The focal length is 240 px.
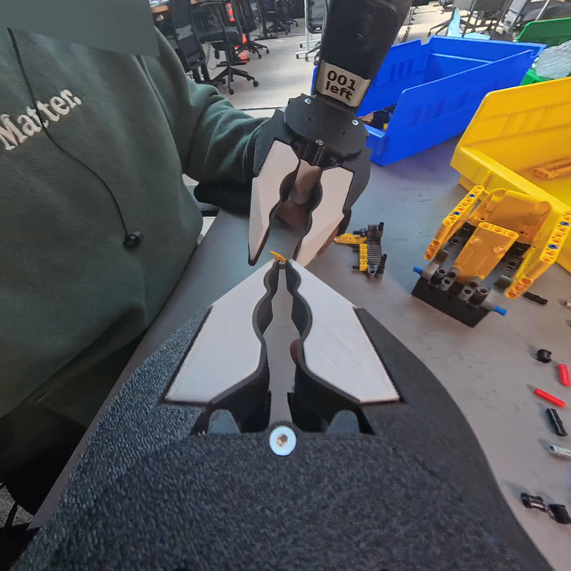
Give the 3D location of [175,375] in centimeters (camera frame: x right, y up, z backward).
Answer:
(-3.2, -2.6, -7.0)

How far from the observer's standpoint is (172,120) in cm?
31.5

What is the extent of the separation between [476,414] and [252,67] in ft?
16.401

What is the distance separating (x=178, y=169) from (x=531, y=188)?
0.385 metres

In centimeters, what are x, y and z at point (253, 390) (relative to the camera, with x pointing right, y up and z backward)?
(-0.9, -3.1, -7.0)

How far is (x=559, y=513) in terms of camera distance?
13.3cm

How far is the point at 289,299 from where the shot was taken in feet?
0.817

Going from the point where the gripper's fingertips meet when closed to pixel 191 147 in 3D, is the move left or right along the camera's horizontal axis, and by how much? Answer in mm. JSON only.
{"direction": "left", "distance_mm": 137}

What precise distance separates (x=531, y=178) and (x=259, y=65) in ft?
15.804

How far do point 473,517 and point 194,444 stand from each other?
0.053m

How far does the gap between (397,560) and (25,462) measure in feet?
1.020

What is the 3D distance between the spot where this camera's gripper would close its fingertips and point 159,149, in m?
0.221

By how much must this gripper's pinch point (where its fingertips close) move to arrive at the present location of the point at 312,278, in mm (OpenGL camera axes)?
(13, -11, 38)

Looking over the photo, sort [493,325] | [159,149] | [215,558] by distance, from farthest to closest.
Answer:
[159,149] > [493,325] > [215,558]

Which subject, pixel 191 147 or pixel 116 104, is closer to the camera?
pixel 116 104

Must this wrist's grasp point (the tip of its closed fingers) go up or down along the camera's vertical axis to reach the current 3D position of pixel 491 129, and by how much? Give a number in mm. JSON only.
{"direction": "up", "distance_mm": 177}

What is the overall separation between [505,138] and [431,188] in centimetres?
9.4

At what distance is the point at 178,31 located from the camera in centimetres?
241.9

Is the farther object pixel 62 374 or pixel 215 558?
pixel 62 374

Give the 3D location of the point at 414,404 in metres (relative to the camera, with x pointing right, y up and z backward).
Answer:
(0.034, -0.031, -0.062)

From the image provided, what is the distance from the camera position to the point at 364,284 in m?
0.251

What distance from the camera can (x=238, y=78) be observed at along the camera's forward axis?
3460 millimetres

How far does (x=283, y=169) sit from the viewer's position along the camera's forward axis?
0.607ft

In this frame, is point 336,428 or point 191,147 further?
point 191,147

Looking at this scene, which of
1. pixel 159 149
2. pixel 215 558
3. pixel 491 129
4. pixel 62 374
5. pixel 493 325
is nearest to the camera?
pixel 215 558

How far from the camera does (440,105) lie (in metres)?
0.347

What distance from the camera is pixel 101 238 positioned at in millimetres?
201
